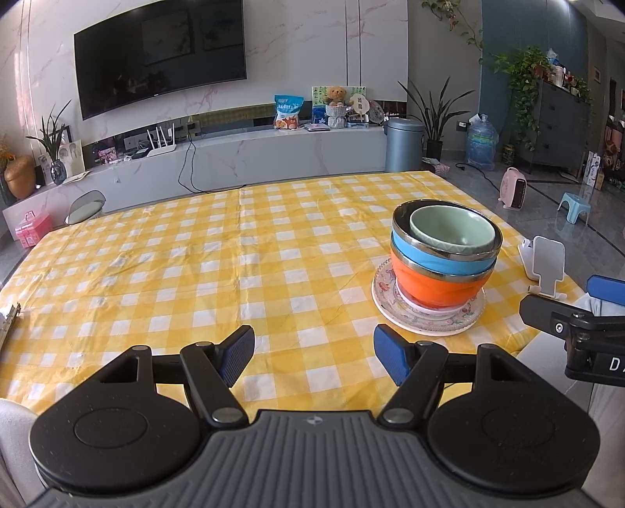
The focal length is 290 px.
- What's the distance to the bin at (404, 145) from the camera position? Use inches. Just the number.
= 65.1
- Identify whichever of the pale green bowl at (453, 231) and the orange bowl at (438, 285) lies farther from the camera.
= pale green bowl
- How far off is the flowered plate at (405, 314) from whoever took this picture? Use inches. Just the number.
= 12.6
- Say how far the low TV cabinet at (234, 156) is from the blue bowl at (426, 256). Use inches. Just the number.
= 65.7
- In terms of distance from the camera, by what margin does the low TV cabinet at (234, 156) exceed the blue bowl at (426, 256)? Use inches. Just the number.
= 56.0
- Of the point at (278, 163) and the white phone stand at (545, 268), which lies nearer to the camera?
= white phone stand at (545, 268)
